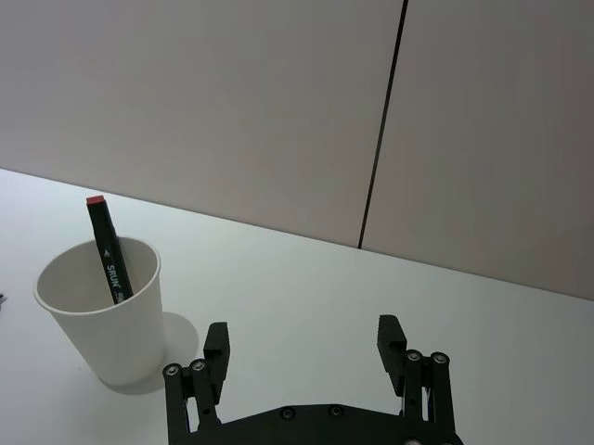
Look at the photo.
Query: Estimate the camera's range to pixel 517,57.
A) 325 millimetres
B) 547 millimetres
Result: A)
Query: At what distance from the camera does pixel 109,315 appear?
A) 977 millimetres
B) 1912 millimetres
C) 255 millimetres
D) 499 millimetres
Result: C)
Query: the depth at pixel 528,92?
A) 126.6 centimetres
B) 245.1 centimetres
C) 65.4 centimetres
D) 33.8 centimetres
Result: D)
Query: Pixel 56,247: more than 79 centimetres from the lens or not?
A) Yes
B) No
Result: B)
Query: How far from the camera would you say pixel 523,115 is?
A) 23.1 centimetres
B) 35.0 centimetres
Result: B)
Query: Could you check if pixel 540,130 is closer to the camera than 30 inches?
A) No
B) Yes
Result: B)
